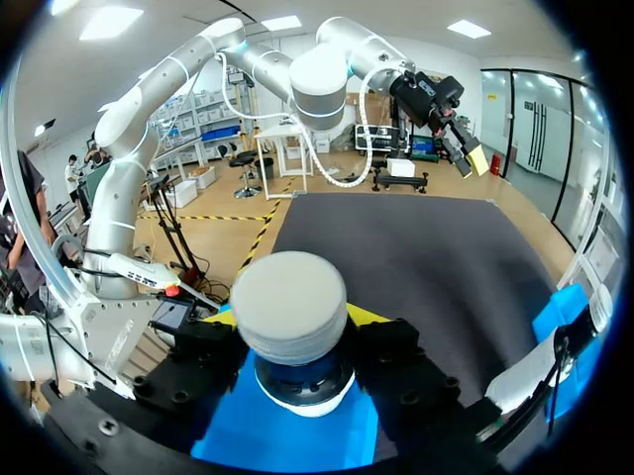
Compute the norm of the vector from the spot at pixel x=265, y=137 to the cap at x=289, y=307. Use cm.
I get 205.7 cm.
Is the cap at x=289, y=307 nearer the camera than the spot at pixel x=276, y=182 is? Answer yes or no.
Yes.
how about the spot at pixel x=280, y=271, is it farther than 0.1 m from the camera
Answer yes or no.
No.
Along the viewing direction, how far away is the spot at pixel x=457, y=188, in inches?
It's roughly 87.1 in from the lens.
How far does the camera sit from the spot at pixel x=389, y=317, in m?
Around 0.261 m.
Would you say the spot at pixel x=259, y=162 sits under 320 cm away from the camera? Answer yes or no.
Yes.
